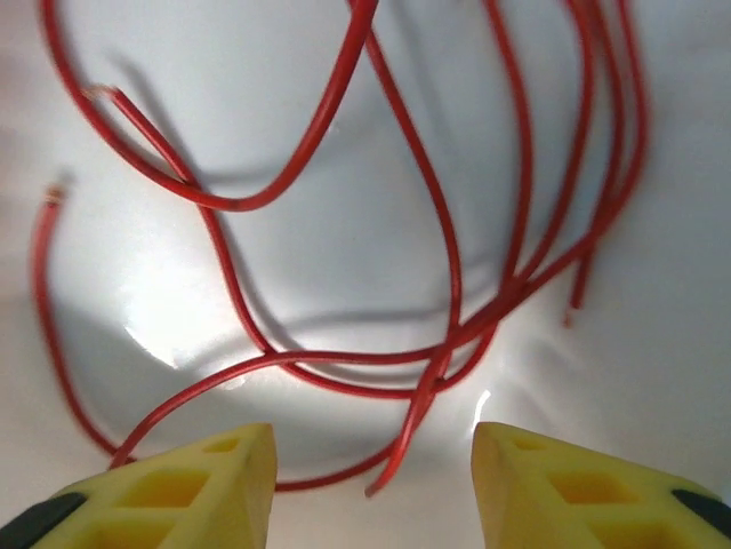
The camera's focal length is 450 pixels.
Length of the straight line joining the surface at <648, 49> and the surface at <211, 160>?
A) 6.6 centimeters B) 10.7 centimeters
B) 10.7 centimeters
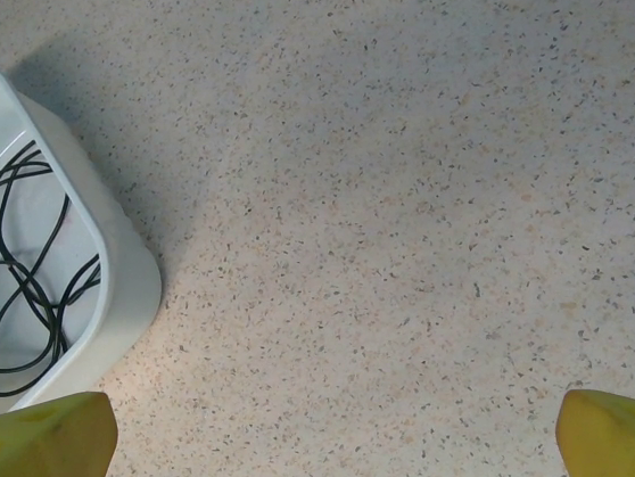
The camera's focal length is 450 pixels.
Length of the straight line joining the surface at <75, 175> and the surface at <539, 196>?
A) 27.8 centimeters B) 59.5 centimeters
A) 27.8 centimeters
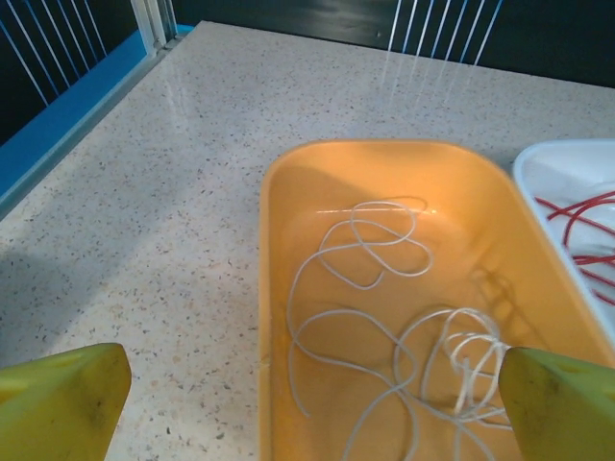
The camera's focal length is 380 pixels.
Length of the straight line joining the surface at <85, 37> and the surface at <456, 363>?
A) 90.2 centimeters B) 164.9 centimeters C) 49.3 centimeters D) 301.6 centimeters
C) 49.3 centimeters
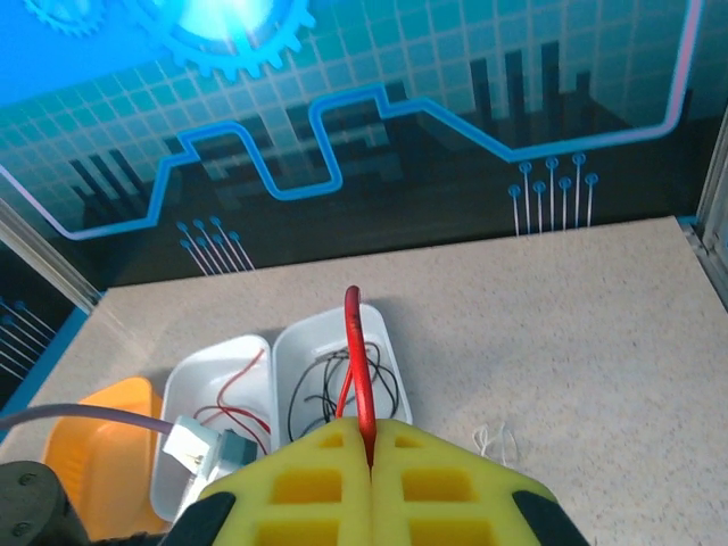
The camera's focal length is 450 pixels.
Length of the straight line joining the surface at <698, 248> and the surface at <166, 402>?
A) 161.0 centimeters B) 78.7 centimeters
B) 78.7 centimeters
